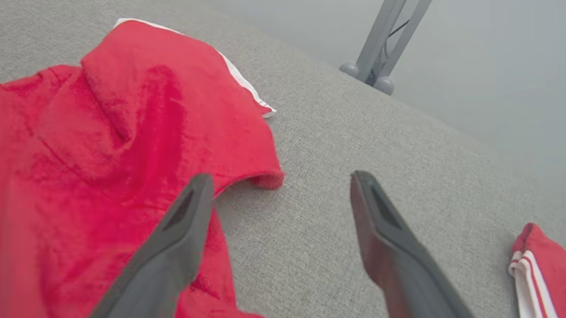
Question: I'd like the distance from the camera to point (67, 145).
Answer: 6.9 in

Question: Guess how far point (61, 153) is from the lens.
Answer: 6.9 in

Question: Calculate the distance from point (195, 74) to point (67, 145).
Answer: 3.3 in

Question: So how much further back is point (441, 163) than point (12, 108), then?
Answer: 5.2 in

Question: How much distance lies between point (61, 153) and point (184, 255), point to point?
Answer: 5.3 in

